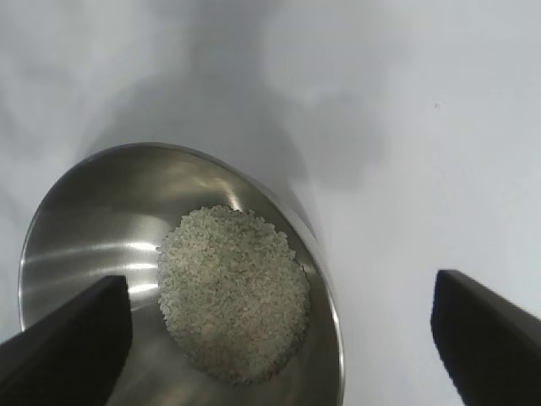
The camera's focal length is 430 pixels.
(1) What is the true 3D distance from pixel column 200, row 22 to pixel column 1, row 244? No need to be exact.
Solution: 0.24 m
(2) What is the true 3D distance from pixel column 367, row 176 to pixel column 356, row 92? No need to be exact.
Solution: 0.05 m
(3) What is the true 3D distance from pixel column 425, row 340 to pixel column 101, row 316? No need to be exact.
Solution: 0.21 m
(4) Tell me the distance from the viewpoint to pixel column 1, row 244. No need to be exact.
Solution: 0.36 m
